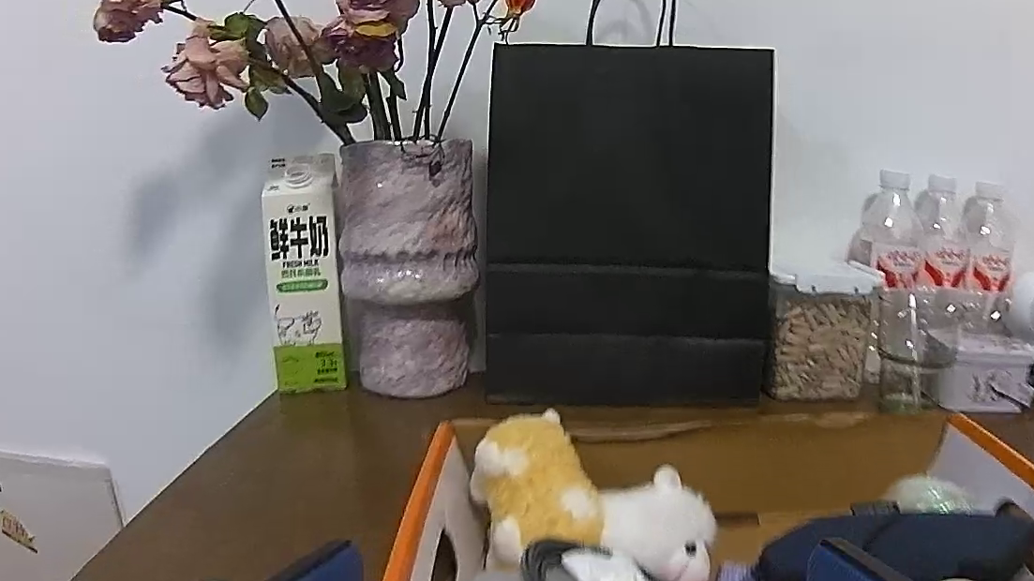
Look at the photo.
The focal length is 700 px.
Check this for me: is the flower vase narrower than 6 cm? no
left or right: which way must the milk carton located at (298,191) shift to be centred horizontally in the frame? right
